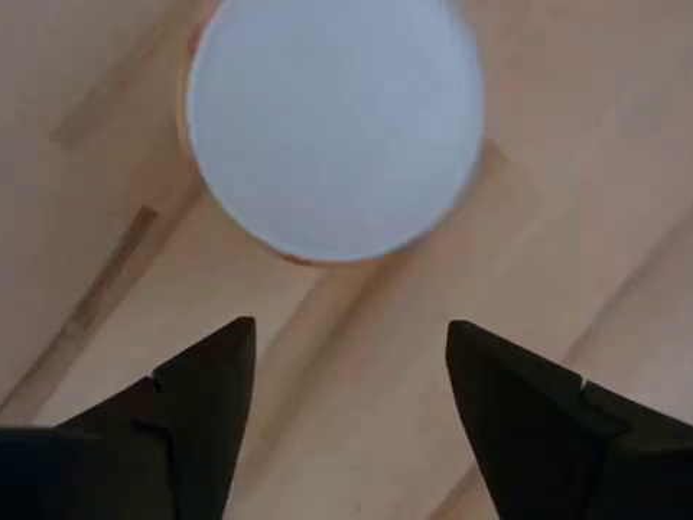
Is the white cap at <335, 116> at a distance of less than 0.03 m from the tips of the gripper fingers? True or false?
False.
